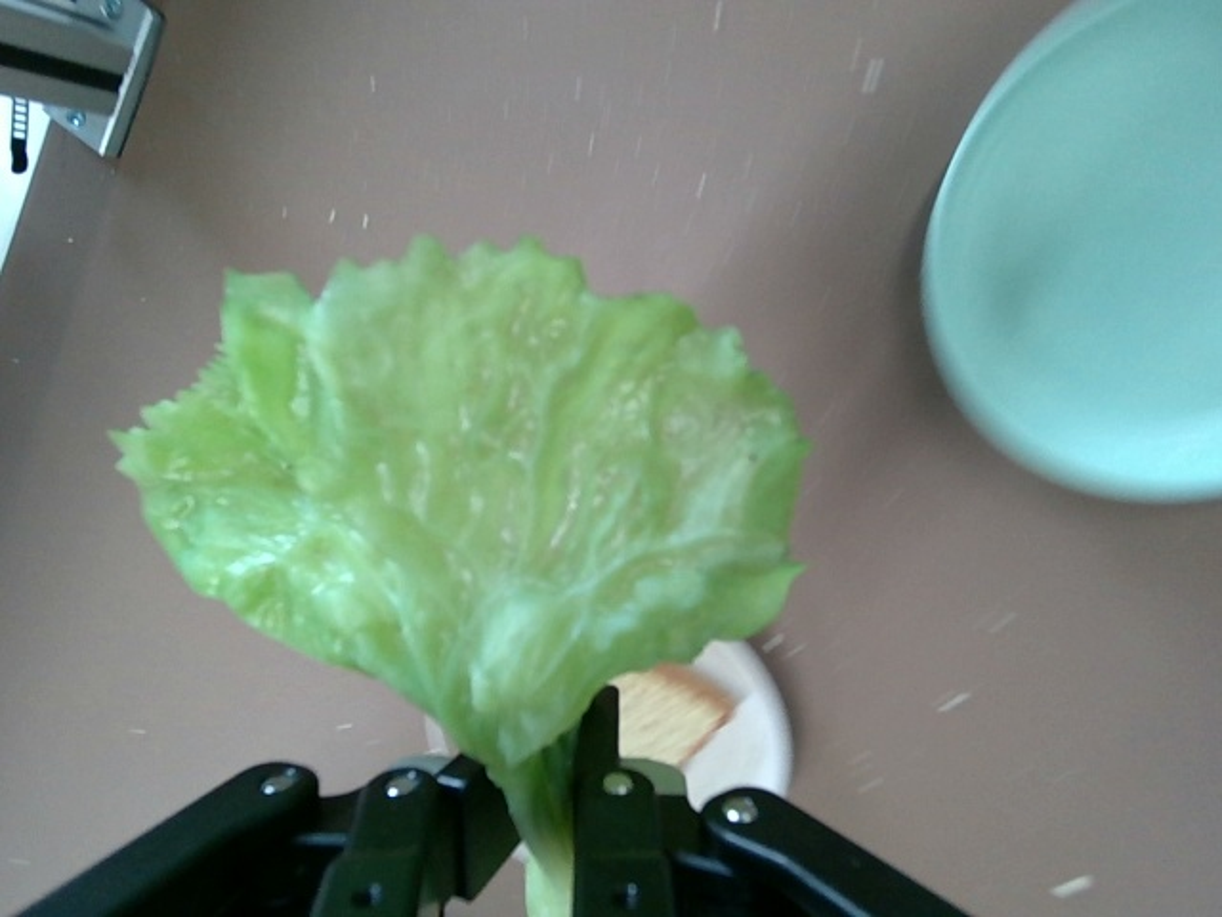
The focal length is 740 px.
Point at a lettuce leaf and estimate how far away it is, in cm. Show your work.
Position in the image: (493, 486)
Endpoints: (222, 329), (688, 660)
Apparent size = √((688 - 222)² + (660 - 329)²) = 572 px
Actual size ≈ 9.7 cm
Depth = focal length × actual size / apparent size = 740 × 9.7 / 572 = 12.5 cm
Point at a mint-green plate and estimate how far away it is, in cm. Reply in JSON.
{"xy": [1072, 281], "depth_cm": 31.1}
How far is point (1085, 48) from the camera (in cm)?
28.0
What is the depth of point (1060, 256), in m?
0.308
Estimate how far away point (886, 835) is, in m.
0.412
